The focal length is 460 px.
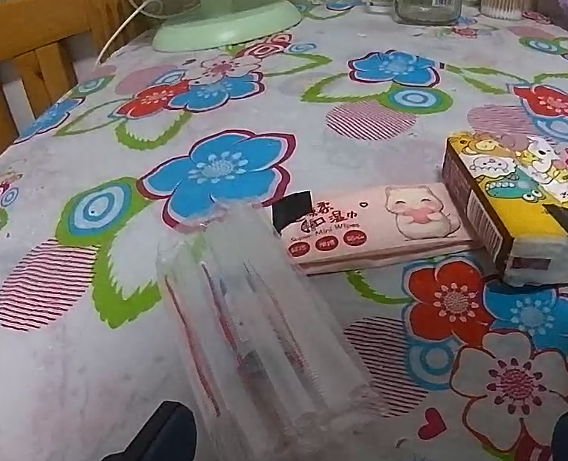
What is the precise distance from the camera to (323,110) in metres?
0.281

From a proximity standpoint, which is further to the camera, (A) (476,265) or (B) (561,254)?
(A) (476,265)

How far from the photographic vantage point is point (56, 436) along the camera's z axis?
0.129m

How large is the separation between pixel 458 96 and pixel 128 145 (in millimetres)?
220

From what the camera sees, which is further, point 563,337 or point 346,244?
point 346,244

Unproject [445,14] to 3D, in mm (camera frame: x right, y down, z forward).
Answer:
(160, -237, 428)

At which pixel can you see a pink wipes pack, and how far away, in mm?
[374,227], 171 mm

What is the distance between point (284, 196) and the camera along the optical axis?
0.198m

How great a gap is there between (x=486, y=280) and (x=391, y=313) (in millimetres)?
40

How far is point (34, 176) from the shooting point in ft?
0.907

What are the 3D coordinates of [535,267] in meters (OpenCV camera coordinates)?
(0.084, 0.011, 0.136)

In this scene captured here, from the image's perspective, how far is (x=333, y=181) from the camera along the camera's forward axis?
21.6cm

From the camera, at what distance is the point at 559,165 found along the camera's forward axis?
0.167 metres

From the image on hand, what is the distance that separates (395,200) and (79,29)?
0.602 m

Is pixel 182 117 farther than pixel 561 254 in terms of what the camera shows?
Yes

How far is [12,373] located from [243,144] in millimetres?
170

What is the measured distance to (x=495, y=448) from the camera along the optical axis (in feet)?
0.347

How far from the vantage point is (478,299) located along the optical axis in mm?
149

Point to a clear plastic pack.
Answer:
[263,346]
